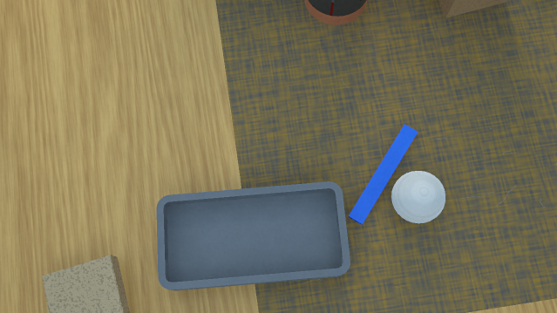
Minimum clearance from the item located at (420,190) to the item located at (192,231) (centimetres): 3.7 centimetres
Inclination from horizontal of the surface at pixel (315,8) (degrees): 89 degrees
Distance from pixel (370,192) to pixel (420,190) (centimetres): 4.8 centimetres
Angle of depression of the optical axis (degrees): 75 degrees
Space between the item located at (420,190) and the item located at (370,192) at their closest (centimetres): 1.0 centimetres
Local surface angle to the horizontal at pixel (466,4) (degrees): 90 degrees
